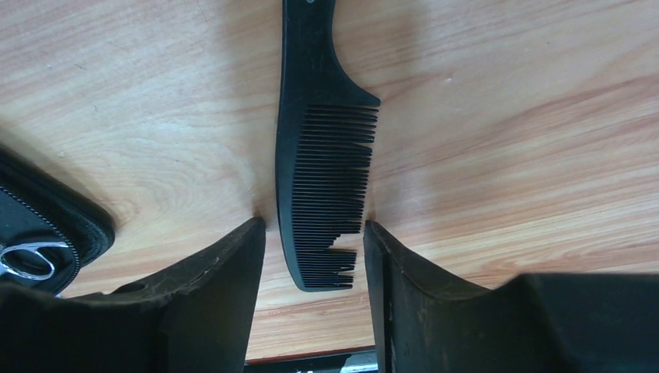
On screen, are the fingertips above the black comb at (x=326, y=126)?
No
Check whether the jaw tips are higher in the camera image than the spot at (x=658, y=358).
Yes
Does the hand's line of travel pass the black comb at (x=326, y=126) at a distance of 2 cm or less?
No
